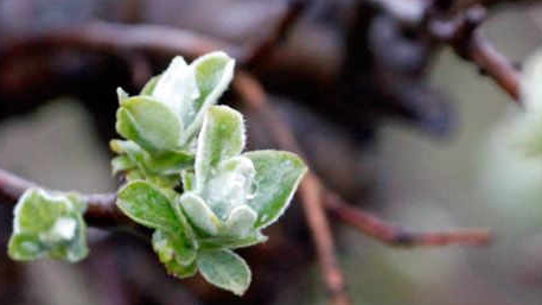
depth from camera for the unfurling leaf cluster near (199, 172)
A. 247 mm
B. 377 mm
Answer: A. 247 mm
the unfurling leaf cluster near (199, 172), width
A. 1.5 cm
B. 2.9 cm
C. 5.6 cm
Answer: B. 2.9 cm
